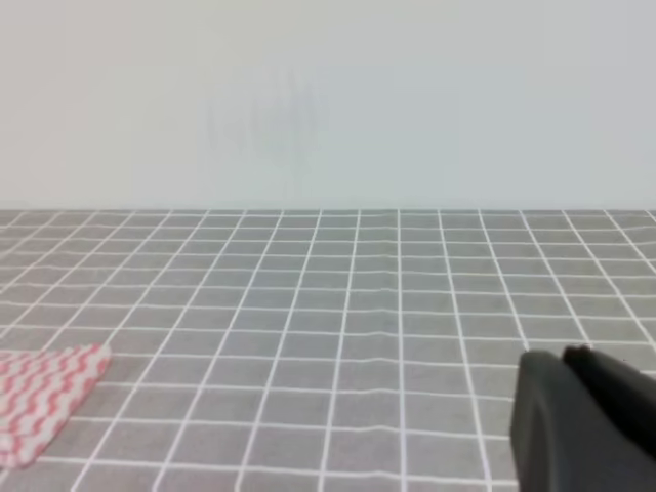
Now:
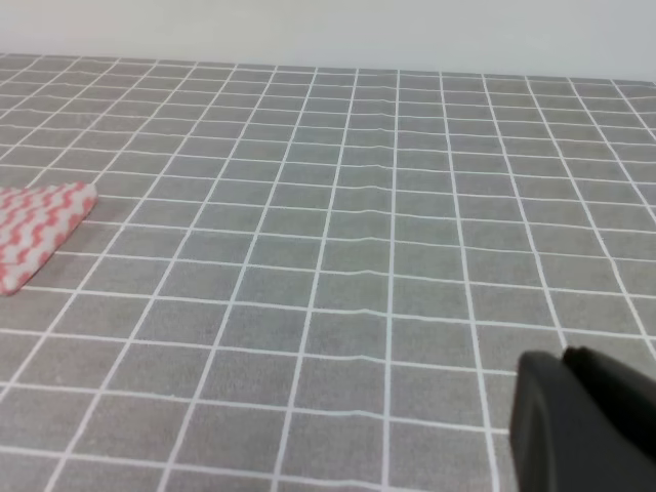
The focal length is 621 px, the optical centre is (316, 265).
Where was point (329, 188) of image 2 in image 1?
[337, 335]
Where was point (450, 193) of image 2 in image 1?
[456, 336]
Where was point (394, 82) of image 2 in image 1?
[395, 222]
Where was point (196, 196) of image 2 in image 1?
[207, 349]
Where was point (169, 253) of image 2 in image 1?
[181, 414]
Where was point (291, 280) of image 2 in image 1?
[303, 439]
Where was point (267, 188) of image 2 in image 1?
[276, 338]
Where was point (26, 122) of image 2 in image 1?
[44, 280]
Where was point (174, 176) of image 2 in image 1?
[186, 329]
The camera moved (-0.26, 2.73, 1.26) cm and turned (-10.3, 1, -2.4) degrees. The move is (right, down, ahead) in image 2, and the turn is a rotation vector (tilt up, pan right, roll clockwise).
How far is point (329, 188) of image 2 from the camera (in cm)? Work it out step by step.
Match in image 1: (337, 335)
Lens distortion: small
With the camera's turn undone = (337, 335) rotated by (10.3, -1, 2.4) degrees = (325, 224)
Parallax in y = 224 - 188 = 36 px
Pixels from centre = 224 - 265 = -41 px
Depth = (focal length * move down - pixels from centre * move ahead) / parallax = (621 * 2.73 - (-41) * 1.26) / 36 = (1695.33 - (-51.66)) / 36 = 1746.99 / 36 = 48.5 cm
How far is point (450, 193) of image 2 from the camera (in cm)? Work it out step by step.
Match in image 1: (456, 336)
Lens distortion: small
With the camera's turn undone = (456, 336) rotated by (10.3, -1, 2.4) degrees = (443, 229)
Parallax in y = 229 - 193 = 36 px
Pixels from centre = 229 - 265 = -36 px
Depth = (focal length * move down - pixels from centre * move ahead) / parallax = (621 * 2.73 - (-36) * 1.26) / 36 = (1695.33 - (-45.36)) / 36 = 1740.69 / 36 = 48.4 cm
